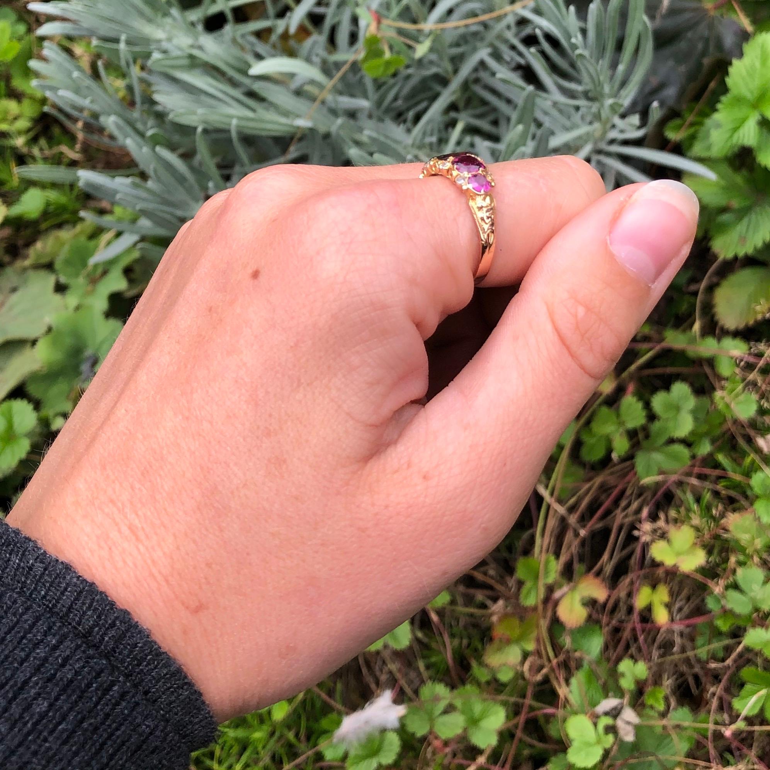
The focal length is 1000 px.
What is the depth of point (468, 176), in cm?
16.1
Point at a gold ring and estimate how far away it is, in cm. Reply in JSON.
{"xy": [475, 196], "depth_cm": 16.0}
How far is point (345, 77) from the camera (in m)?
0.224
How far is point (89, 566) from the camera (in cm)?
15.6
